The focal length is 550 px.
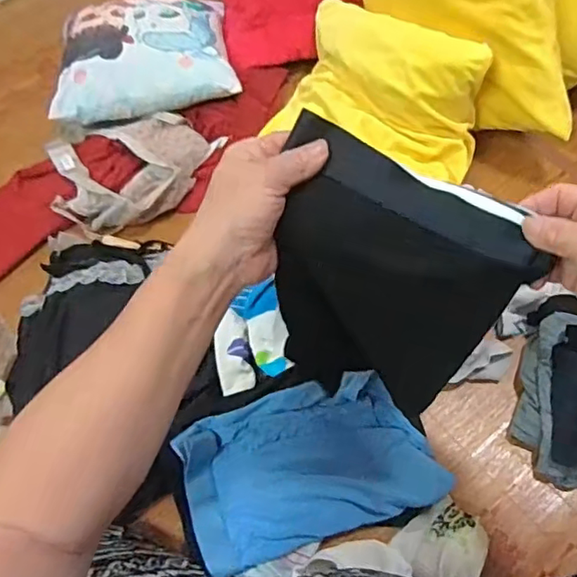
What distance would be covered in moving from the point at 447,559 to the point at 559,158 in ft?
2.210

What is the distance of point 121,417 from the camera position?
1.184ft

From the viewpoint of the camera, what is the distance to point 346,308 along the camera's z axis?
485 millimetres

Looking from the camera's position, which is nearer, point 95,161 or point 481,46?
point 481,46

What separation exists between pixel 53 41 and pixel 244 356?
861 mm

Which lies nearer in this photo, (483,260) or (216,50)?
(483,260)

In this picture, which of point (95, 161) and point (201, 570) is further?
point (95, 161)

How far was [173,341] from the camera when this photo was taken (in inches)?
14.75

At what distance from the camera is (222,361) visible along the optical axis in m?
0.726

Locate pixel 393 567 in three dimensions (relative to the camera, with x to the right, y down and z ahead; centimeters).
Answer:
(11.7, 31.0, 55.8)

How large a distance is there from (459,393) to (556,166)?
43.4 centimetres

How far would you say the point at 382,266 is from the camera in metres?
0.456

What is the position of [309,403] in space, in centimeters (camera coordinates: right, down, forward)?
(3.2, 15.0, 68.5)

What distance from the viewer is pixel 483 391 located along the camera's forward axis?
2.325ft

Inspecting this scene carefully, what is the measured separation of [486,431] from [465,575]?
19.2 cm

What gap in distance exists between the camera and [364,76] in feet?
2.820

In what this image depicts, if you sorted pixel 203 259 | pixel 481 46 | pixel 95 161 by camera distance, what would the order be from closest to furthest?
pixel 203 259, pixel 481 46, pixel 95 161

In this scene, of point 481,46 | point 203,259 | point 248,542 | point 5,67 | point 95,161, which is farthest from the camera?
point 5,67

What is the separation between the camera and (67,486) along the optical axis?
1.122 feet

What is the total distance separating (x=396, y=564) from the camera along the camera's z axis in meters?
0.560

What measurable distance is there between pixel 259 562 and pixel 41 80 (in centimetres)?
101.5

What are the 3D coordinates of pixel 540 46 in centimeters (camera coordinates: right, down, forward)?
(35.1, -32.5, 75.6)

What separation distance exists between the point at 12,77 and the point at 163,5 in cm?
34.8
